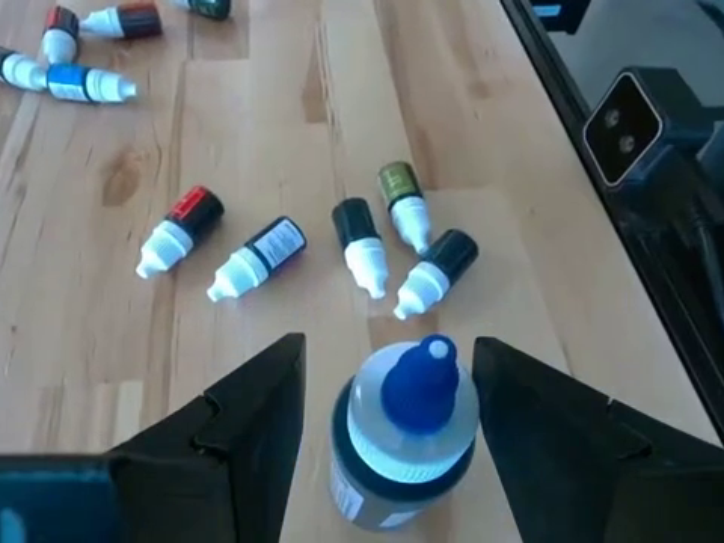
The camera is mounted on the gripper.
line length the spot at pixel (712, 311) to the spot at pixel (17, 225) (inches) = 12.9
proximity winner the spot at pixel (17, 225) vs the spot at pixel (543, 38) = spot at pixel (17, 225)
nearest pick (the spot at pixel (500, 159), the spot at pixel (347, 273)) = spot at pixel (347, 273)
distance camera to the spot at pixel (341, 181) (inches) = 10.2
